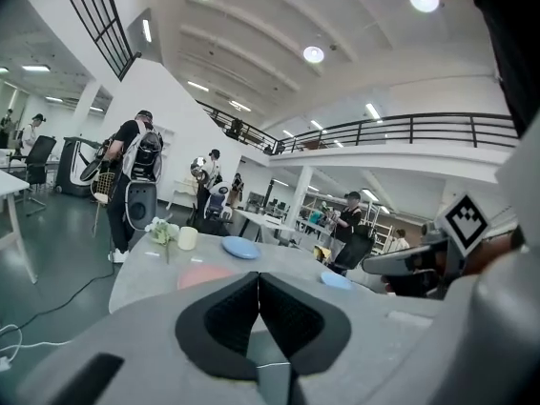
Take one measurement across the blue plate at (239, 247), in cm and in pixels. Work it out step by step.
Real span ≈ 24.2 cm
Opposite edges: (222, 241), (260, 254)
Span in the image = √((260 - 222)² + (254 - 241)²) = 40 px
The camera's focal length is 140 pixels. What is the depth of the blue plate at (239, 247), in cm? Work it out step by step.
Distance from the camera = focal length · real span / span in the image = 140 · 24.2 / 40 = 84.7 cm
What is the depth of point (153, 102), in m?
2.71
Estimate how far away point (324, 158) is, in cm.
363.2
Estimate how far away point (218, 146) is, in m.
3.83
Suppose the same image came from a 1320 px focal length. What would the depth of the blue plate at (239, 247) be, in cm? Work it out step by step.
Distance from the camera = focal length · real span / span in the image = 1320 · 24.2 / 40 = 798.6 cm
